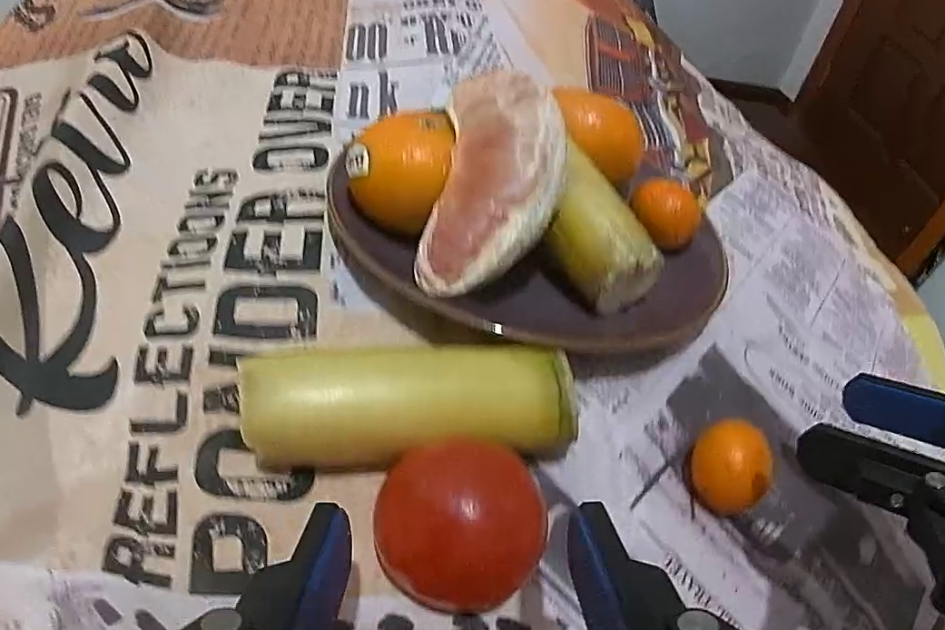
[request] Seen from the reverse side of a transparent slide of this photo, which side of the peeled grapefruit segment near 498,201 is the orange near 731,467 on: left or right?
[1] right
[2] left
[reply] [2]
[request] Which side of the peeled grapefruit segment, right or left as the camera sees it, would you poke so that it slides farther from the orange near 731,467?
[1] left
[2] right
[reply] [2]
